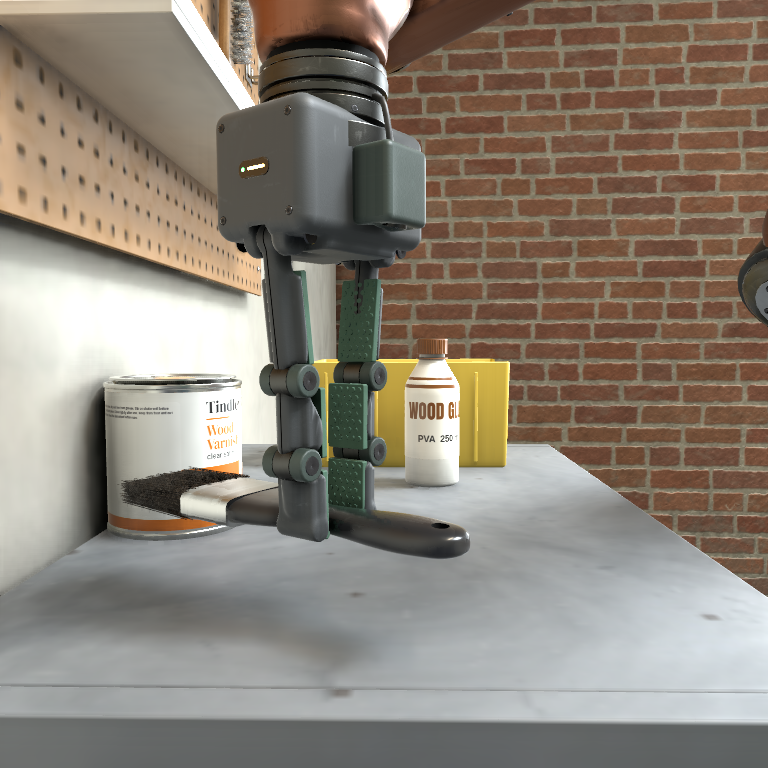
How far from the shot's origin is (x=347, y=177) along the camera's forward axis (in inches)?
12.54

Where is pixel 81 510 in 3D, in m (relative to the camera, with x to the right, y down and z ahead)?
(-0.228, 0.095, 0.530)

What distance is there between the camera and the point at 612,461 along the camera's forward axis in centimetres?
255.4

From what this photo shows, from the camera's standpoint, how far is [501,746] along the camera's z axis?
0.911 ft

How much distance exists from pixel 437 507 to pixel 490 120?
218.5 centimetres

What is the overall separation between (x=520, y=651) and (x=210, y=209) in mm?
625

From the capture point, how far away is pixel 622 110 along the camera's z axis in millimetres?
2479

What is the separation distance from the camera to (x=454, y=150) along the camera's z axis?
2.533 m

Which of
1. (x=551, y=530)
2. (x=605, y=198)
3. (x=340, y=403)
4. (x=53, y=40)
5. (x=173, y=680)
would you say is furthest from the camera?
(x=605, y=198)

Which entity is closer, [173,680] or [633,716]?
[633,716]

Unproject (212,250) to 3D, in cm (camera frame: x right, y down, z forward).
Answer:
(-19.7, -15.3, 80.9)

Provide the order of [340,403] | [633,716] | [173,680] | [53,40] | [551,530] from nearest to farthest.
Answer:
[633,716], [173,680], [340,403], [53,40], [551,530]

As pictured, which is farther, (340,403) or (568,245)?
(568,245)

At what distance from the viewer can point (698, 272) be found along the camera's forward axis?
2.492m

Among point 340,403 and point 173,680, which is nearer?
point 173,680

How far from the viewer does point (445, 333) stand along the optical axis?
2.574 metres

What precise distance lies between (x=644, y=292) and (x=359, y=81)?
2387 millimetres

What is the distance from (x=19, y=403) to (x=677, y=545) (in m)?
0.461

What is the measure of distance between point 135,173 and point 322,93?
314 mm

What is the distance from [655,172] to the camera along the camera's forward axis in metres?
2.483

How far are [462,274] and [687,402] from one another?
92.8 centimetres

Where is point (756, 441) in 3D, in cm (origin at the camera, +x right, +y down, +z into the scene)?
(132.9, 20.5, 251.1)

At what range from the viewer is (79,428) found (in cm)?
52.6
